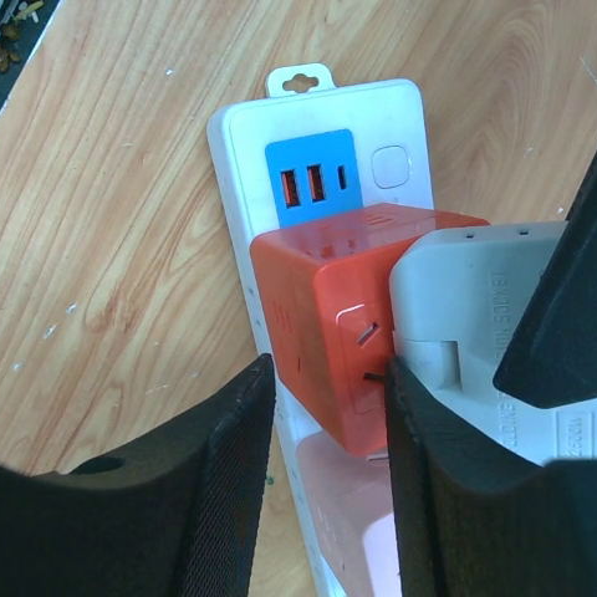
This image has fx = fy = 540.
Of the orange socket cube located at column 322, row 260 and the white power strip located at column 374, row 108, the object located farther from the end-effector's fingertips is the white power strip.
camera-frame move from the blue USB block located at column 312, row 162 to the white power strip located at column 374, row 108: 22 mm to the right, 21 mm up and 6 mm forward
